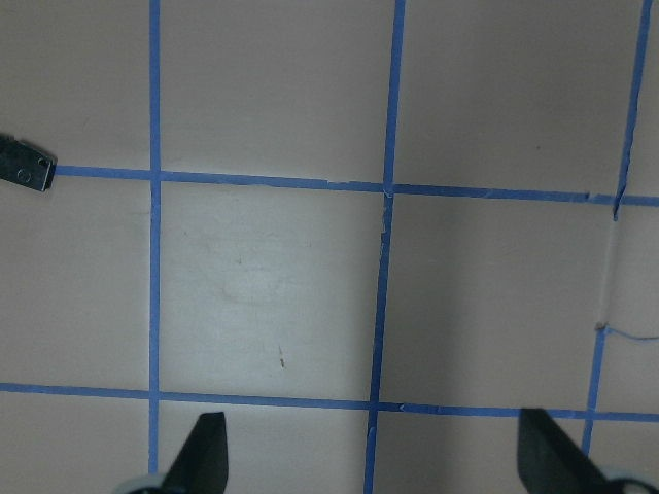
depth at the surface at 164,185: 488 mm
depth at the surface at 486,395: 525 mm
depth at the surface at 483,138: 485 mm
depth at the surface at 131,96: 474 mm
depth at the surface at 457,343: 516 mm
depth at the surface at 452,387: 523 mm
